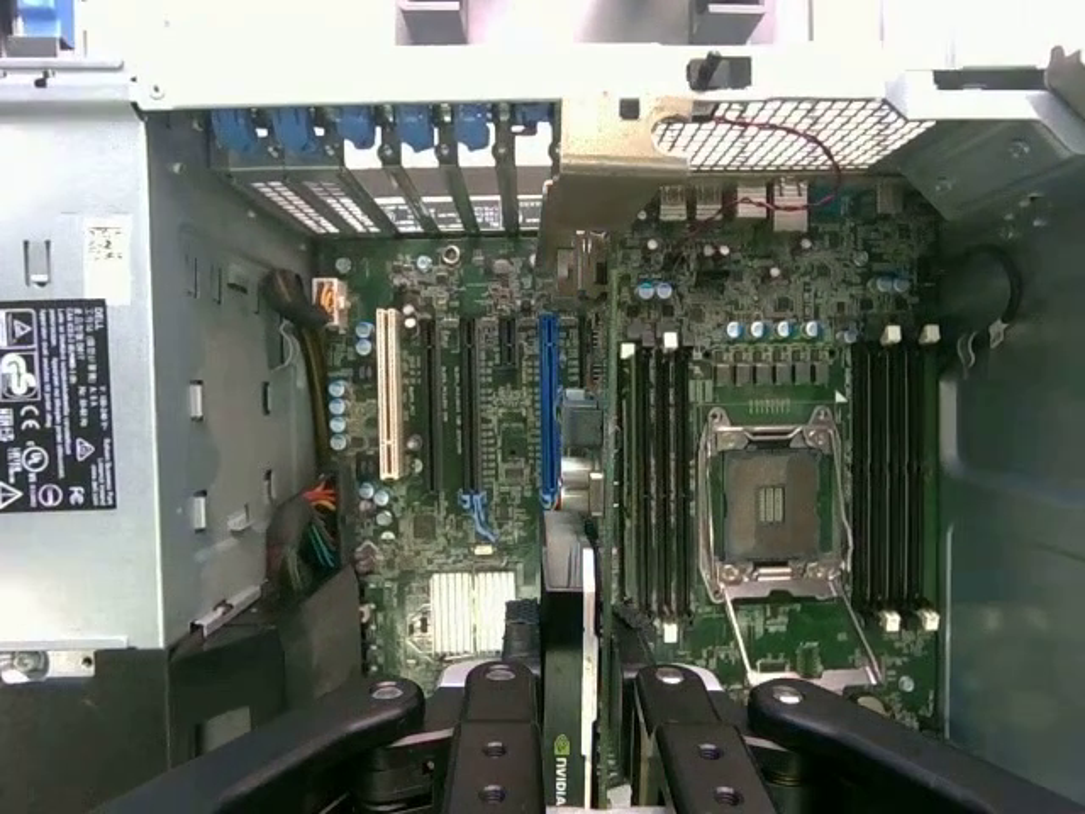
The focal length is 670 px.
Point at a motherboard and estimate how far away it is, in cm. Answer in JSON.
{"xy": [687, 411], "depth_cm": 34.8}
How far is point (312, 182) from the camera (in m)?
0.252
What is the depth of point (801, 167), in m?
0.304
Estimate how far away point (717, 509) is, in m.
0.351
